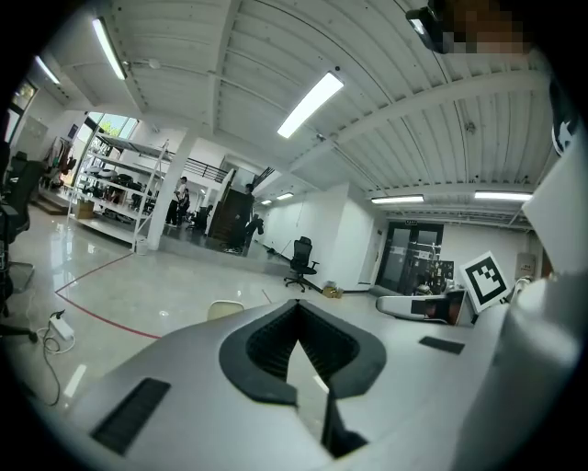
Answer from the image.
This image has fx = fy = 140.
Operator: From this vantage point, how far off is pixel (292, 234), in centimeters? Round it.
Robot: Roughly 465 cm
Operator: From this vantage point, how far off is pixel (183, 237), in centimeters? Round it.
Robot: Roughly 279 cm
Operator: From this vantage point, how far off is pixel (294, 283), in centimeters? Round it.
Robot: Roughly 316 cm
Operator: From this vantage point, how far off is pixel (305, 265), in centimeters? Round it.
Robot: Roughly 322 cm
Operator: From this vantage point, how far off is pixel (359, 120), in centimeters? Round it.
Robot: Roughly 148 cm
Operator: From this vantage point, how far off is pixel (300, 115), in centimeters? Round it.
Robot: Roughly 136 cm
